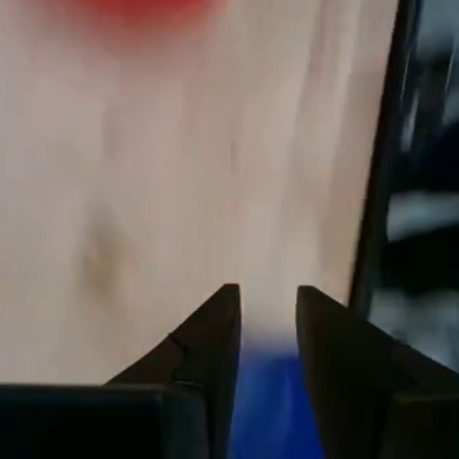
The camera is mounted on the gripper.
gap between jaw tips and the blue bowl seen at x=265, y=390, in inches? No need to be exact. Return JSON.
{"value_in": 10}

